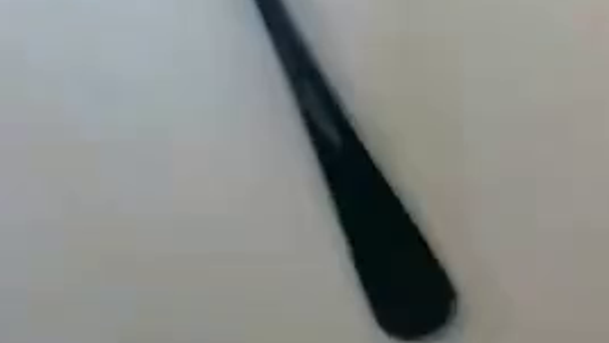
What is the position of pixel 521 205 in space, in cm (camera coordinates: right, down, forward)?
(4.3, 0.6, 14.5)

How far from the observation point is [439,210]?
14.8 cm

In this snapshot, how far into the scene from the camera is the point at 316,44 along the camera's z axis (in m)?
0.15

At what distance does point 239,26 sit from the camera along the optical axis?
0.500 ft

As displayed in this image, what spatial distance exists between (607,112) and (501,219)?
0.098 ft

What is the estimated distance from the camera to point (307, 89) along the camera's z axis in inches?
5.95

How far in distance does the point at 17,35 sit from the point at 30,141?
0.067 ft

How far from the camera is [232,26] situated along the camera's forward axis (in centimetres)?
15.3

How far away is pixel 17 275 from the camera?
171 millimetres

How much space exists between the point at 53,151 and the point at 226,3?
1.84 inches

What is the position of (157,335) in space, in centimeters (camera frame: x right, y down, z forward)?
(-3.1, 3.5, 16.6)

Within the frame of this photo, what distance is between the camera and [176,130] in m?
0.16

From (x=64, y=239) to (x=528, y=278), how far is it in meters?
0.10

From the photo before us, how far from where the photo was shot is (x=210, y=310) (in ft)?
0.53

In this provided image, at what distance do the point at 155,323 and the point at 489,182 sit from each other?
0.254 ft

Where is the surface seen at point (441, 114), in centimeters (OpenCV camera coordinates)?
(2.7, -1.1, 14.7)

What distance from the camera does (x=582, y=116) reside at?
0.14m

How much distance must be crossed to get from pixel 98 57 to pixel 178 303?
0.168ft
